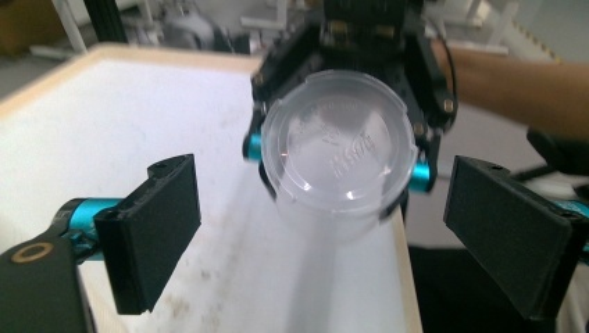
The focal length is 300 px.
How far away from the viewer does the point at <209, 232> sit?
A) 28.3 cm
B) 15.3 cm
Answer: A
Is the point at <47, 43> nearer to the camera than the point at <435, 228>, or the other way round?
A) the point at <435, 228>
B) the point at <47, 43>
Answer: A
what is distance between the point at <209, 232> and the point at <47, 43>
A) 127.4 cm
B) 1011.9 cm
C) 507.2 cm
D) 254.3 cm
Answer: D
